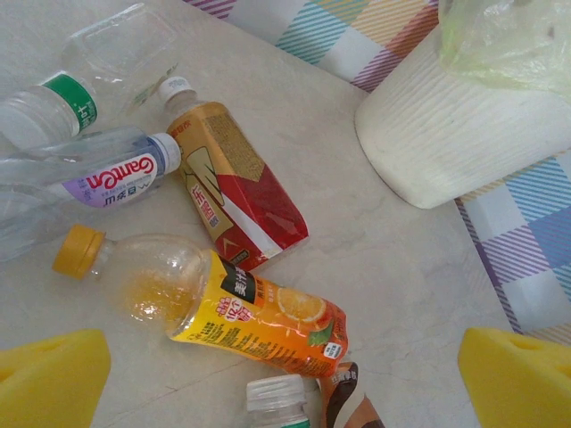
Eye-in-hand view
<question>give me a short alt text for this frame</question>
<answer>Used drink bottles scattered next to a white lined bin, seen from a gripper camera.</answer>
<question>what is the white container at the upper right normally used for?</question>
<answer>It looks like a bin, normally used for holding rubbish.</answer>
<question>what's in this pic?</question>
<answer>Several plastic drink bottles lie on a pale grey surface beside a white bin with a plastic liner, with yellow gripper tips at the lower corners.</answer>
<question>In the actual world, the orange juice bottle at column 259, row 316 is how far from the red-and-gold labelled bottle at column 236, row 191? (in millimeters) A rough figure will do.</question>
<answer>94 mm</answer>
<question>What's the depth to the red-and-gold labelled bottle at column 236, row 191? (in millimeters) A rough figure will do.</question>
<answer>266 mm</answer>
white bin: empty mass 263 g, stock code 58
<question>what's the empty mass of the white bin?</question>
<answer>263 g</answer>
